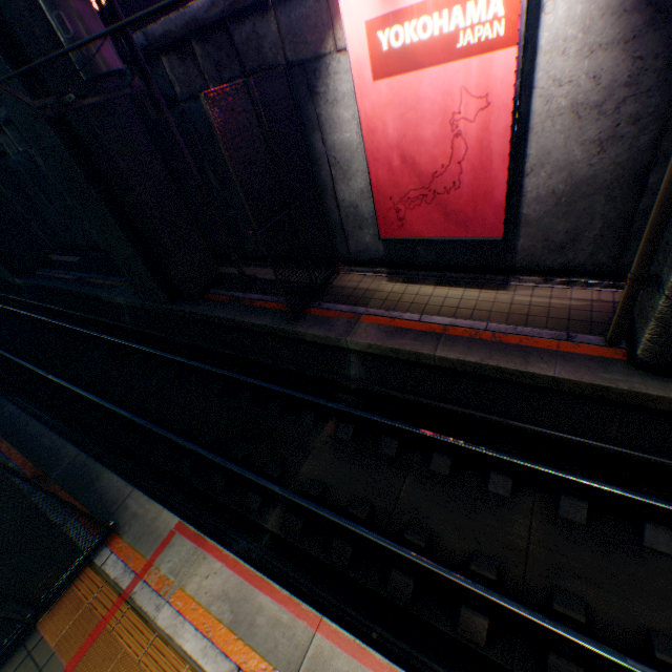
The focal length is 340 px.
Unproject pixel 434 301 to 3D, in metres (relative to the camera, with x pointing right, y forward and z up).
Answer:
(2.29, 7.84, 0.80)

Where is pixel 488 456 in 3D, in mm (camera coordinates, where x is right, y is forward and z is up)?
(2682, 5898, -2111)

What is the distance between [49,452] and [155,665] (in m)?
5.31

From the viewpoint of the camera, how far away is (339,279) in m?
9.62

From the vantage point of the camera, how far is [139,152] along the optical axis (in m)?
8.67

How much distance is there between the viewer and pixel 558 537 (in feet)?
16.4

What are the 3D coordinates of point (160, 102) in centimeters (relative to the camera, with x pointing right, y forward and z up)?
(-387, 740, 514)

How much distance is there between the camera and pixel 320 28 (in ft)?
20.6

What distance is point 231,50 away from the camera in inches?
288

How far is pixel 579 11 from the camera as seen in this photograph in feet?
15.4

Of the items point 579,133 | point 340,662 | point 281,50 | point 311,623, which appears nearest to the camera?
point 340,662

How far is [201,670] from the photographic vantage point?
12.6 ft

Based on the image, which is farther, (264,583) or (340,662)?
(264,583)

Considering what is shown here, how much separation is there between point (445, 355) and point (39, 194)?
2030 centimetres

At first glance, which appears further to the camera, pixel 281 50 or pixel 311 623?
pixel 281 50

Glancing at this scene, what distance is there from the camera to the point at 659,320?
15.7 ft

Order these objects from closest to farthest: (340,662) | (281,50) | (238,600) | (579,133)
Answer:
(340,662) < (238,600) < (579,133) < (281,50)

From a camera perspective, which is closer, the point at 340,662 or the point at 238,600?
the point at 340,662

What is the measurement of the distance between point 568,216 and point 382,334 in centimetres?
420

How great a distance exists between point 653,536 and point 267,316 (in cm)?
837

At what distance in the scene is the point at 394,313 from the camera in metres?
7.87

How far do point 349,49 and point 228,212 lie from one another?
631 centimetres

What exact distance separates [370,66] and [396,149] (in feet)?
4.50
